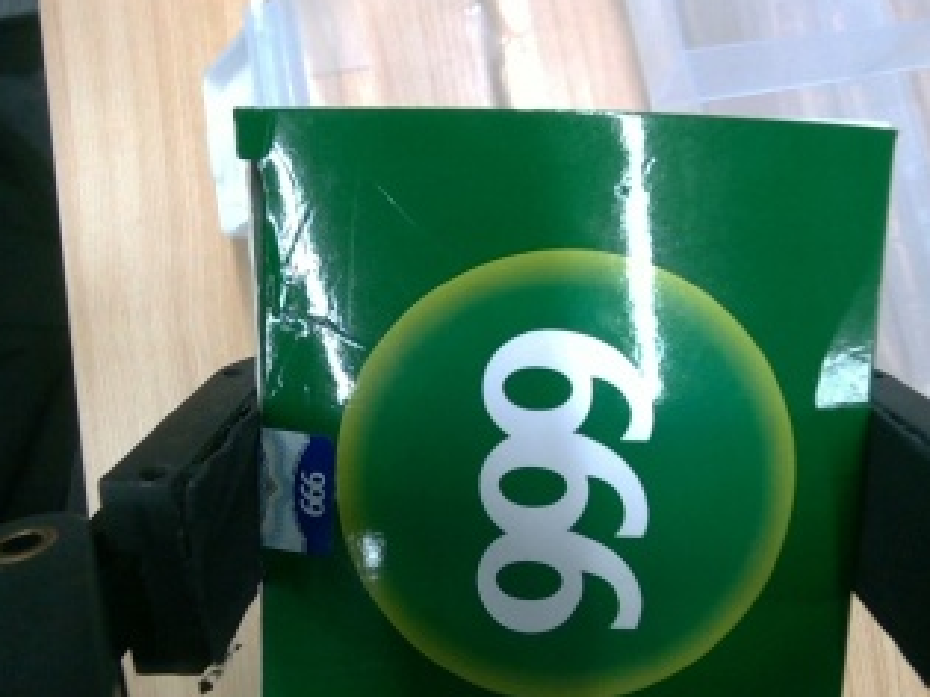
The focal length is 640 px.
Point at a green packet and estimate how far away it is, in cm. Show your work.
Location: (568, 290)
Edges: (262, 402), (867, 406)
Size in pixels = √((867 - 262)² + (406 - 402)²) = 605 px
Real size ≈ 7.3 cm
Distance from the camera = focal length · real size / size in pixels = 640 · 7.3 / 605 = 7.7 cm
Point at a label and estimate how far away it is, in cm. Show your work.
Location: (299, 456)
Edges: (298, 432), (298, 550)
Size in pixels = 550 - 432 = 118 px
Real size ≈ 1.5 cm
Distance from the camera = focal length · real size / size in pixels = 640 · 1.5 / 118 = 8.1 cm
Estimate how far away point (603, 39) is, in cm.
31.5
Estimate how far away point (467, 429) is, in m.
0.077
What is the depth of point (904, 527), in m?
0.072
